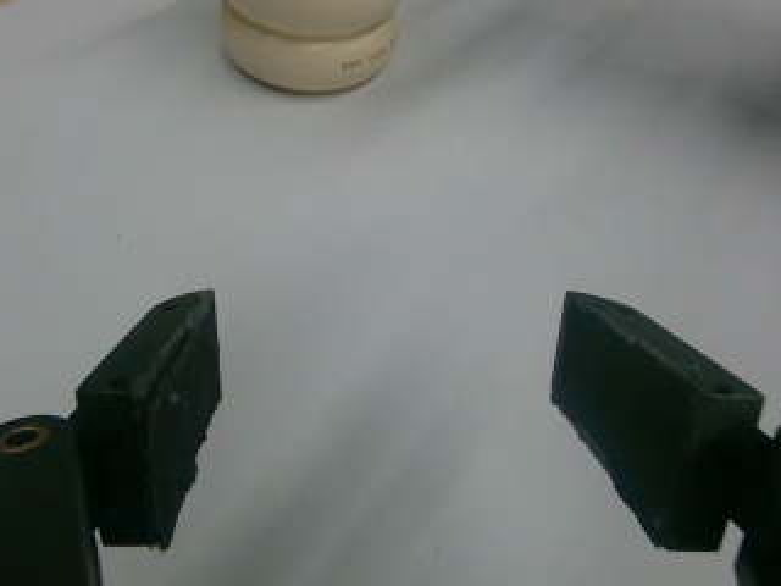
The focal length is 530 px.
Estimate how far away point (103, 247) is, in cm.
22.7
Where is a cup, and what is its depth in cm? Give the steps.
Pixel: (311, 42)
Opposite edges: (223, 46), (394, 46)
Size in the image = 394 - 223 = 171 px
Physical size ~ 9.4 cm
Depth = focal length * physical size / size in the image = 530 * 9.4 / 171 = 29.1 cm
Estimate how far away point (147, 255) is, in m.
0.227
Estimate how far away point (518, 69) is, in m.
0.332
